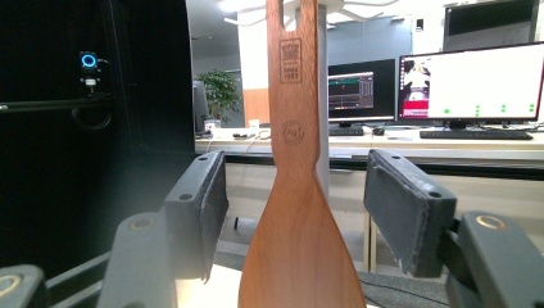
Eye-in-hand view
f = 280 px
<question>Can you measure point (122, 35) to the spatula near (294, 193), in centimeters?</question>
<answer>161</answer>
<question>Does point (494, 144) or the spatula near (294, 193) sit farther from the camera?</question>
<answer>point (494, 144)</answer>
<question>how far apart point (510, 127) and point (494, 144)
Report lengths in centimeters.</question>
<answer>41</answer>
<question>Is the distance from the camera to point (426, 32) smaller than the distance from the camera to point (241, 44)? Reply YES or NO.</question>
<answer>YES</answer>
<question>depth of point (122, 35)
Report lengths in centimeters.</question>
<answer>141</answer>
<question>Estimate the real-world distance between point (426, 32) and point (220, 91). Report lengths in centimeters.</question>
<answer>340</answer>
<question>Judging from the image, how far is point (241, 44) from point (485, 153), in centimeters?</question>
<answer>427</answer>
